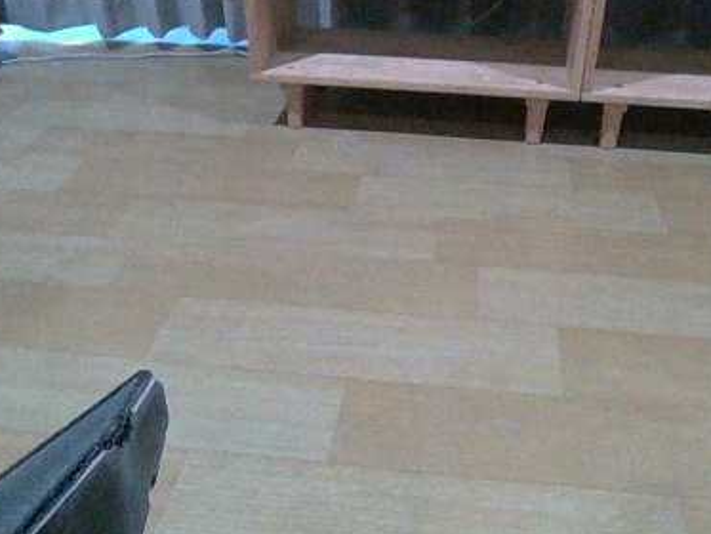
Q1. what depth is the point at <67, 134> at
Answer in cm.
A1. Roughly 142.8 centimetres from the viewpoint.

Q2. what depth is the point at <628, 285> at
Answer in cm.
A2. Roughly 101.1 centimetres from the viewpoint.

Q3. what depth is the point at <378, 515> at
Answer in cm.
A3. Roughly 71.5 centimetres from the viewpoint.

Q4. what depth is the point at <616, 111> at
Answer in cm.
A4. Roughly 134.6 centimetres from the viewpoint.

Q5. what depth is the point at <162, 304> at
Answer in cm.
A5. Roughly 98.7 centimetres from the viewpoint.

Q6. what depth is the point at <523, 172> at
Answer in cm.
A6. Roughly 129.3 centimetres from the viewpoint.

